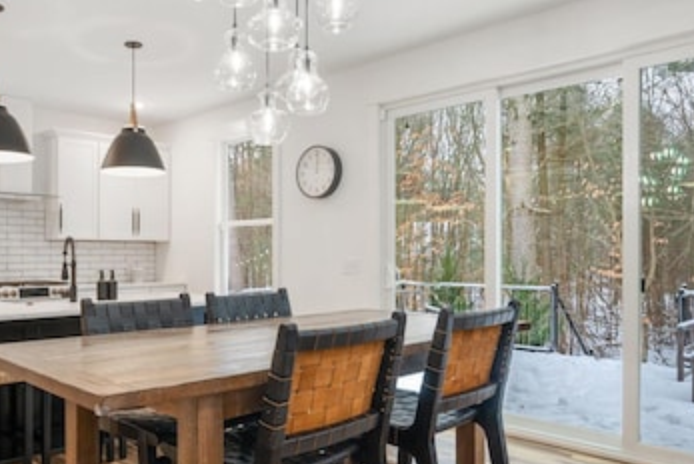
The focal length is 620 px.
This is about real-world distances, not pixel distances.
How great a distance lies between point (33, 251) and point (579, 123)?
4.65 meters

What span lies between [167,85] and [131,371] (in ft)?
13.5

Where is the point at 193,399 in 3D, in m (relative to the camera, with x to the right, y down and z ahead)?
(-0.38, 0.41, 1.45)

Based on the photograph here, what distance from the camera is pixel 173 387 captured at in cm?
134

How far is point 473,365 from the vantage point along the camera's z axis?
2.18 m

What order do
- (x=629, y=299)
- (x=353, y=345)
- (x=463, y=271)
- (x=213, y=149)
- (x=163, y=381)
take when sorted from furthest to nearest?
(x=213, y=149) → (x=463, y=271) → (x=629, y=299) → (x=353, y=345) → (x=163, y=381)

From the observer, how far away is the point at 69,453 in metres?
1.88

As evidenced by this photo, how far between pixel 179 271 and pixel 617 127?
4.18 metres

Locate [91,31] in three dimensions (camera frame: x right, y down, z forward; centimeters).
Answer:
(-165, -130, 384)

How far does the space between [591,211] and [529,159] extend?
1.68 feet

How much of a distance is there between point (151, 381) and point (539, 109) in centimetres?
345

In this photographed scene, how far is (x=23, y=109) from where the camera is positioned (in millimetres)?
5212

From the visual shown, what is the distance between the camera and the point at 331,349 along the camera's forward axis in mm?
1555

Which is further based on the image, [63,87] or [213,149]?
[213,149]

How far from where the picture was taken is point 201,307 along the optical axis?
367 centimetres

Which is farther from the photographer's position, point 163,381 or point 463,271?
point 463,271

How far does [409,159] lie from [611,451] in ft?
7.40

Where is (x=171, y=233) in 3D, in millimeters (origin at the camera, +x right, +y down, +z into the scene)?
(-1884, 12, 6386)

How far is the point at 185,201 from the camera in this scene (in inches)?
247

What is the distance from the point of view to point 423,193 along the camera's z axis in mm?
4632

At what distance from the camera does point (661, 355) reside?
12.1ft

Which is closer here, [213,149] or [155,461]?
[155,461]

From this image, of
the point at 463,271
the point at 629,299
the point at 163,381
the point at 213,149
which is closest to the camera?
the point at 163,381
